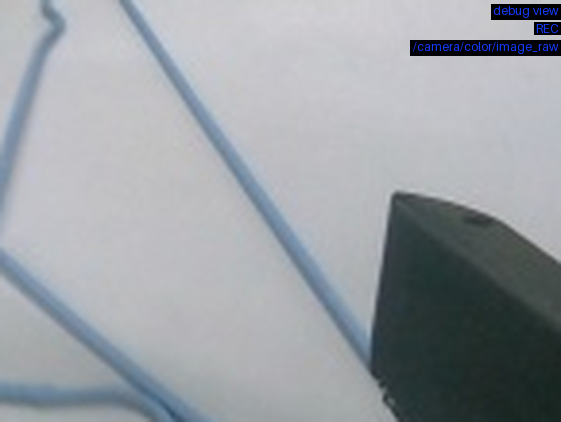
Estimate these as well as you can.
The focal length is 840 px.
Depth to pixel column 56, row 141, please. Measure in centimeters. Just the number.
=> 34.8
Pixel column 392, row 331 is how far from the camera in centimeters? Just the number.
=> 10.4
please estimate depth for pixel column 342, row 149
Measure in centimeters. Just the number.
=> 32.0
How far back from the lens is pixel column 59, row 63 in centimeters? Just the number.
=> 38.9
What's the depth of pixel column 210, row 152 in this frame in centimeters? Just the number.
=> 32.9
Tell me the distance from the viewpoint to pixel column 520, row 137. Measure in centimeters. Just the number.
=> 31.1
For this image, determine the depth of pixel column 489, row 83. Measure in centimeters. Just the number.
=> 33.3
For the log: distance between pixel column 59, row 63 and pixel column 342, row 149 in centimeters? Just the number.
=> 15.0
